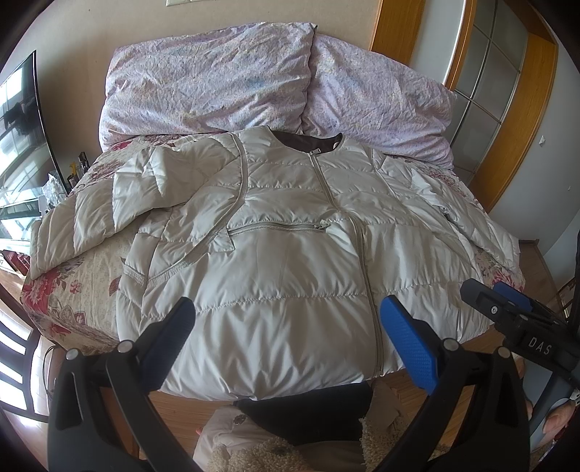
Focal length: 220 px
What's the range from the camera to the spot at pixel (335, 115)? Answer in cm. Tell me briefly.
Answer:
Roughly 54.1 cm from the viewpoint.
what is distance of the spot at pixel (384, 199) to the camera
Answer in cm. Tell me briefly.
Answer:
Somewhere near 36.6 cm.
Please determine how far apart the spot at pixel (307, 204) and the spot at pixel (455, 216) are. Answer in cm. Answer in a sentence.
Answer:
That's roughly 32.8 cm.
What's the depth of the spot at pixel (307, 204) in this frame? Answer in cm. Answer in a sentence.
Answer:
It's roughly 31.0 cm from the lens.
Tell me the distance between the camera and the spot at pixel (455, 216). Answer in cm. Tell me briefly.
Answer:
Somewhere near 37.0 cm.
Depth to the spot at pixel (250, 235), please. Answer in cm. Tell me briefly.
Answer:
24.7 cm.
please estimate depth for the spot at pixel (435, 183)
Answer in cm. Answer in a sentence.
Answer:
It's about 45.3 cm away.
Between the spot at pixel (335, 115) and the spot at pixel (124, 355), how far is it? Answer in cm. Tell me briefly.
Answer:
Roughly 64.4 cm.
